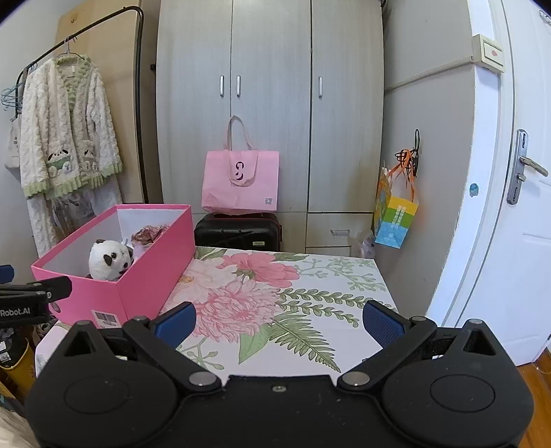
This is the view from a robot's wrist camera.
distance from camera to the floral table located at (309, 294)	16.7 inches.
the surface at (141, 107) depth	44.5 inches.
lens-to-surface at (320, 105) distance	41.2 inches.
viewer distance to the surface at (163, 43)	35.1 inches.
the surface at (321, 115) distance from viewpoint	41.8 inches.
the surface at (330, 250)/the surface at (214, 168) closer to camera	The surface at (214, 168).
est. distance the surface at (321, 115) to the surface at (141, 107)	35.6 inches.
